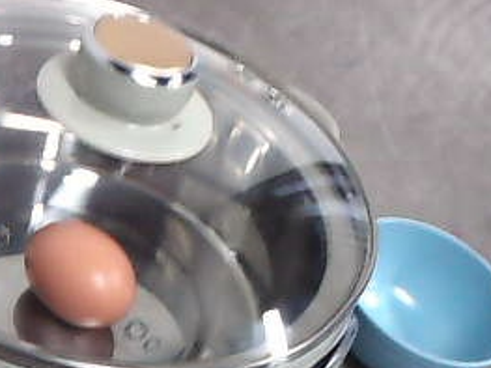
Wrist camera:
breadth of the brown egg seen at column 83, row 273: 5.5cm.
